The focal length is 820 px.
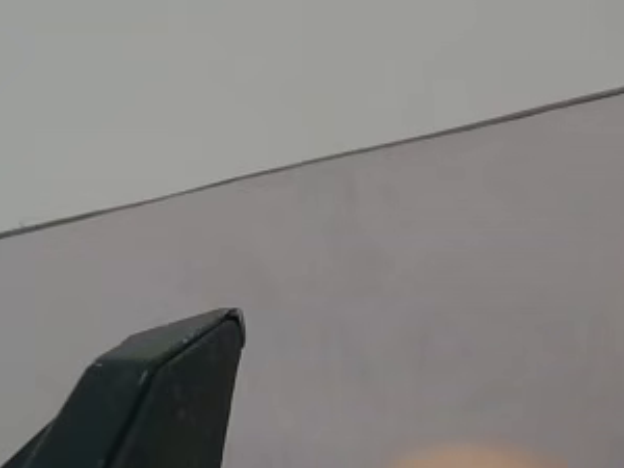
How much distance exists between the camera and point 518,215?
0.18 m

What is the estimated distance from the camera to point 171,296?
17.4 centimetres

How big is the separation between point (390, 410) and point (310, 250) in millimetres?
46

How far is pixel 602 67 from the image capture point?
217mm

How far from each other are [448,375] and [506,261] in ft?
0.11

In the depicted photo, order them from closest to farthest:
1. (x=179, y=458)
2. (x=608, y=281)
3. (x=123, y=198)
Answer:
(x=179, y=458)
(x=608, y=281)
(x=123, y=198)

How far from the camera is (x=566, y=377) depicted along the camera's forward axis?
0.474ft

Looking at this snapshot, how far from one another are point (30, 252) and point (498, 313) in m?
0.10

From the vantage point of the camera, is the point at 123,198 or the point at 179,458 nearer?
the point at 179,458

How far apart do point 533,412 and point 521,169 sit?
7.0 centimetres

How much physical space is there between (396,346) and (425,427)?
0.065 ft

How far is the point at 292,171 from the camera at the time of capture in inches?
7.85

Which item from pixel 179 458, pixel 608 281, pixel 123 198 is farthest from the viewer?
pixel 123 198

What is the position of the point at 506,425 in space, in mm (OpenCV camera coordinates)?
(34, 34, 138)

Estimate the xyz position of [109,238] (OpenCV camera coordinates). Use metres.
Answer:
(-0.044, 0.001, 0.190)

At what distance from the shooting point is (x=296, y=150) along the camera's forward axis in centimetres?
20.5

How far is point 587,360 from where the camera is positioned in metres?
0.15

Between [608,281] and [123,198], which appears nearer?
[608,281]

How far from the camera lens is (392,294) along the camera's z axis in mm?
166

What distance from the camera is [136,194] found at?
20.0cm

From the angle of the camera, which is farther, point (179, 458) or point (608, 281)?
point (608, 281)

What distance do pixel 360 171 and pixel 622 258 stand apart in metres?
0.07

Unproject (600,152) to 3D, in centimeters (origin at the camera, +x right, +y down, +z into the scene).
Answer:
(6.9, -2.0, 19.1)
